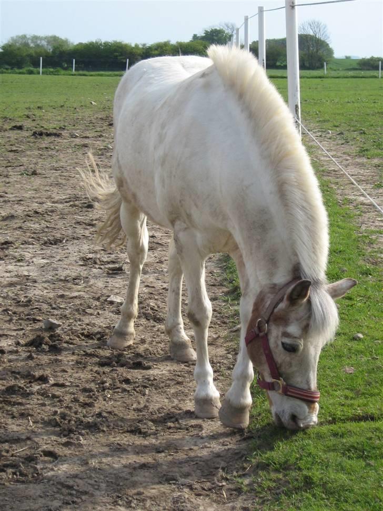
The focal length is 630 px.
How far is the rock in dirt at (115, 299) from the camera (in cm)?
547.7
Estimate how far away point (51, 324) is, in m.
4.902
